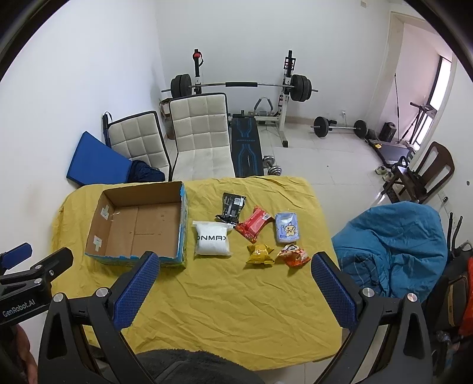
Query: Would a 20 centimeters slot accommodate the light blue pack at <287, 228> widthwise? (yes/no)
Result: yes
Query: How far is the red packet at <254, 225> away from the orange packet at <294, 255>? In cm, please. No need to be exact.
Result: 16 centimeters
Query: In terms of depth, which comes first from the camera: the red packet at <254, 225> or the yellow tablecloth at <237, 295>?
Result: the yellow tablecloth
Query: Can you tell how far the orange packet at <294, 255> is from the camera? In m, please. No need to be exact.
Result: 0.49 meters
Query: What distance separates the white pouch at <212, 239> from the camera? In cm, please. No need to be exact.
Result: 53 centimeters
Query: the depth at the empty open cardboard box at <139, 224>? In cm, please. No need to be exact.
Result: 59 centimeters
